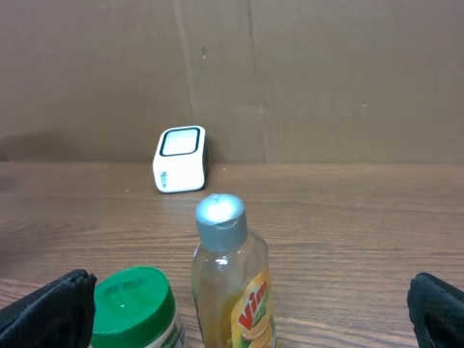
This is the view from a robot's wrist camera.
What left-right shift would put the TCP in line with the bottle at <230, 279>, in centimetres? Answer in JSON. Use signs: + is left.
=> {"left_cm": 1.8}
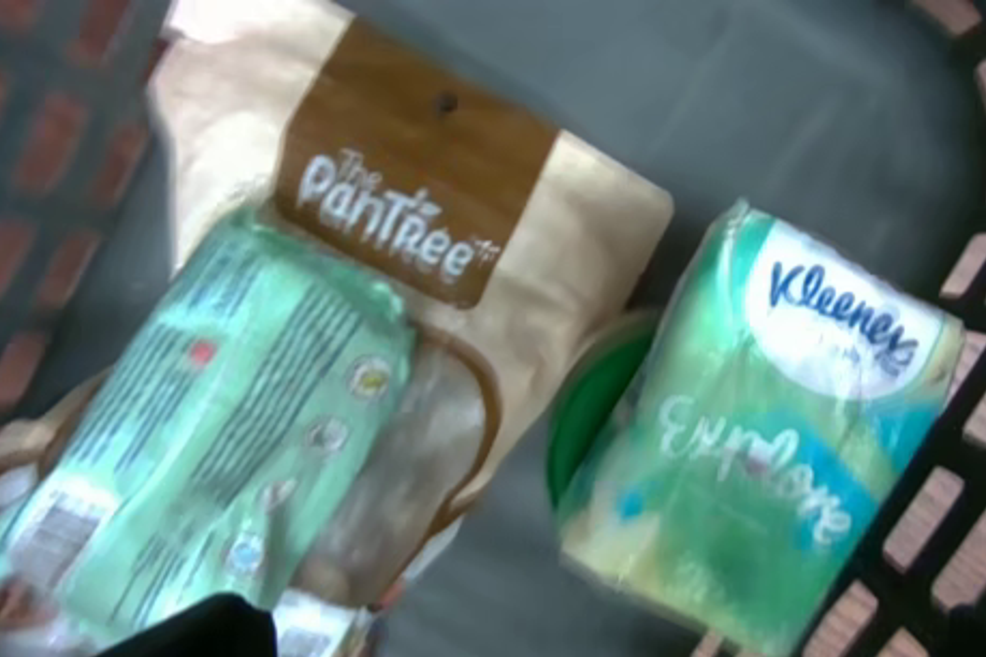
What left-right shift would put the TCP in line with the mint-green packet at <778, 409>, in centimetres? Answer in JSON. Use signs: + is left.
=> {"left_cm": -3.4}
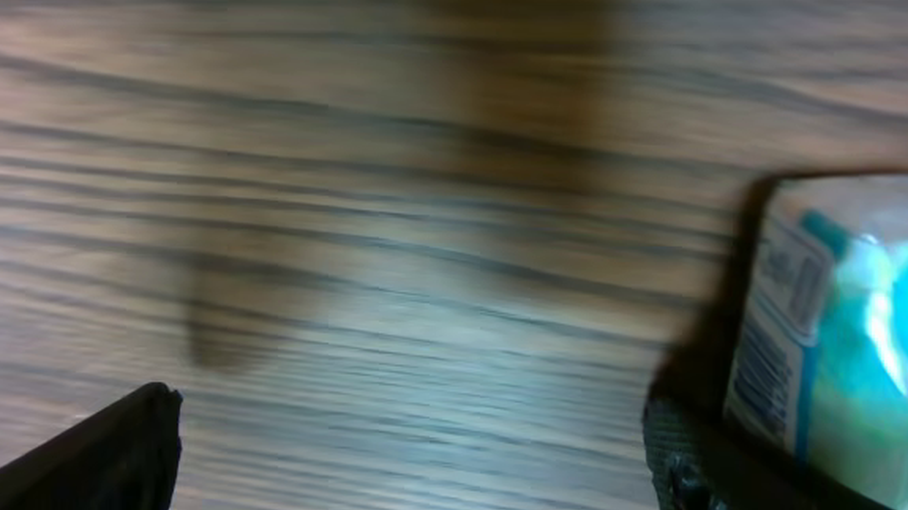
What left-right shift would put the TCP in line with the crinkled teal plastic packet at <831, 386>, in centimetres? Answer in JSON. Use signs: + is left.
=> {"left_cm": -5.3}
